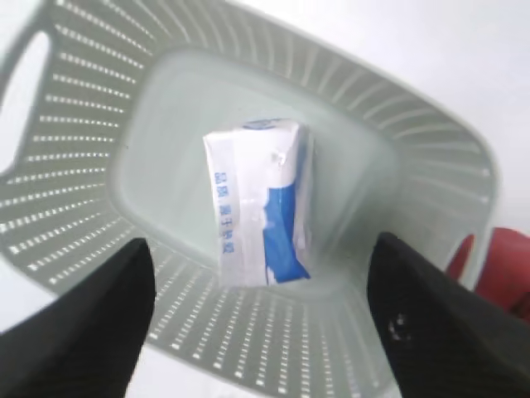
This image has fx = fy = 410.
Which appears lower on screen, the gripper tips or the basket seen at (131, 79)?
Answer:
In the photo, the gripper tips appear lower than the basket seen at (131, 79).
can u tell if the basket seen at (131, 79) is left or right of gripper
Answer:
Easy: left.
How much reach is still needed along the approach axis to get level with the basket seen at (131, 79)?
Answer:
About 0.163 m along the axis.
